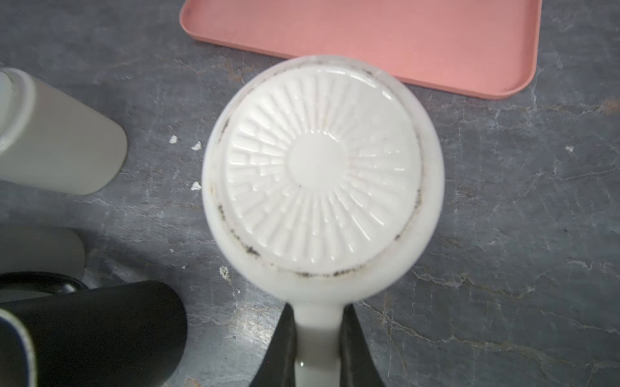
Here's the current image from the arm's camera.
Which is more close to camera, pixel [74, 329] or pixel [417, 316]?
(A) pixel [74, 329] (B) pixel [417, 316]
A
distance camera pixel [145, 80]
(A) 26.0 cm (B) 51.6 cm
A
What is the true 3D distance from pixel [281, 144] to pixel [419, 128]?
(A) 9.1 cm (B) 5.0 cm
B
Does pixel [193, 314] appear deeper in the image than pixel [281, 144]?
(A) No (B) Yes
B
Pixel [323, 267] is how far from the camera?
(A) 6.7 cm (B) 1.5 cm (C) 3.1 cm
A
